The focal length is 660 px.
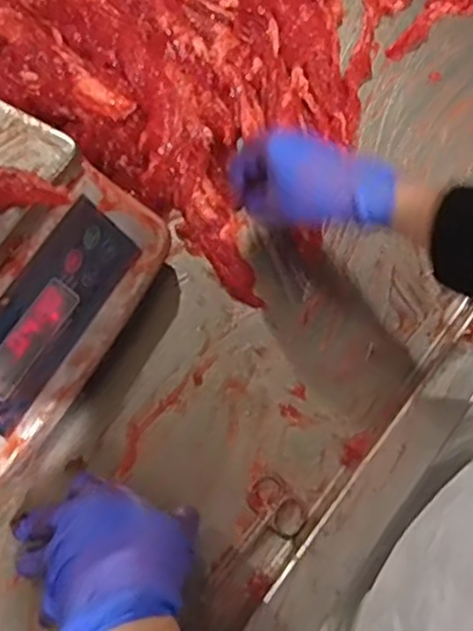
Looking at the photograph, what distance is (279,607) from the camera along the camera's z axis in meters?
0.49

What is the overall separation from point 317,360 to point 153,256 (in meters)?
0.16

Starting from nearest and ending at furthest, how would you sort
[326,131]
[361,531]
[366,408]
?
1. [361,531]
2. [366,408]
3. [326,131]

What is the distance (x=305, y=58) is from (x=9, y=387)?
0.40 m

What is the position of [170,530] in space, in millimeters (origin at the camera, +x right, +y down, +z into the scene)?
(-38, 123, 442)

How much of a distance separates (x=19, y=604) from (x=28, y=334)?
0.618 ft

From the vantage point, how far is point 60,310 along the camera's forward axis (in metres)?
0.51

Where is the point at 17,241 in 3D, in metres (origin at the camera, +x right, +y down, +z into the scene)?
(-0.149, -0.054, 0.464)

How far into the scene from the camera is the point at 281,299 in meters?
0.59

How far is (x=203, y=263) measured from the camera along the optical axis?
1.955ft

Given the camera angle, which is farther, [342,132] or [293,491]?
[342,132]

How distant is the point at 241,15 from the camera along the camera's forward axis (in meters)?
0.62

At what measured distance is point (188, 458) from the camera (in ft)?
1.80

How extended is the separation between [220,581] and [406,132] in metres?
0.42

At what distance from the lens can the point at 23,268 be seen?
0.48 meters

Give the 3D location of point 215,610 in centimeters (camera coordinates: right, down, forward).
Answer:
(-1.3, 19.4, 51.6)

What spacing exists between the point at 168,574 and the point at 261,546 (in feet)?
0.46

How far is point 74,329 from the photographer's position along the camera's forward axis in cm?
52.2

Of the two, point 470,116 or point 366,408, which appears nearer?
point 366,408

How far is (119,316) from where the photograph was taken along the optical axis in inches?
21.45

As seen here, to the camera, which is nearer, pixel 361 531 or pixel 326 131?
pixel 361 531

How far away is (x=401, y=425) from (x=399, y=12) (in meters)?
0.44

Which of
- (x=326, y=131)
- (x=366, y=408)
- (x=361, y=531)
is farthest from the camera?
(x=326, y=131)
